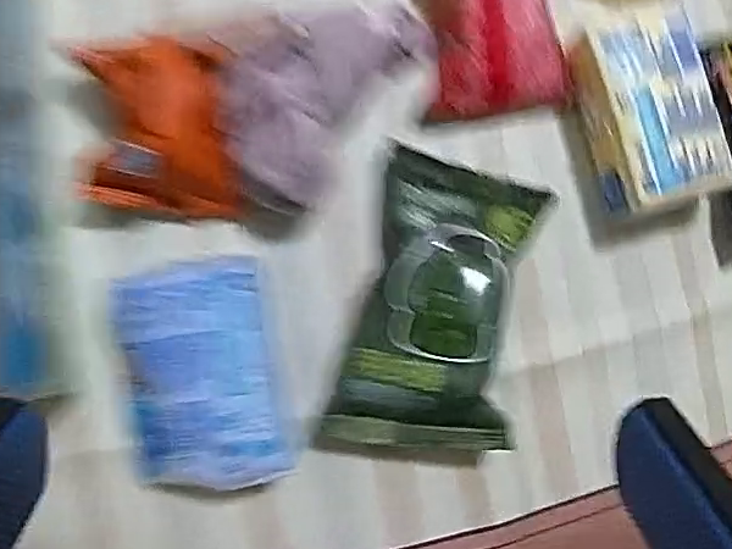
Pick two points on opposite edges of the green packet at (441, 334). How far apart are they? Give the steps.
Physical size ≈ 12.5 cm
Endpoints: (412, 445), (484, 173)
Size in the image = √((484 − 412)² + (445 − 173)²) = 281 px
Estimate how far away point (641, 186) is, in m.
0.314
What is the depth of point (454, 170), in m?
0.334
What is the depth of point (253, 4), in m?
0.351
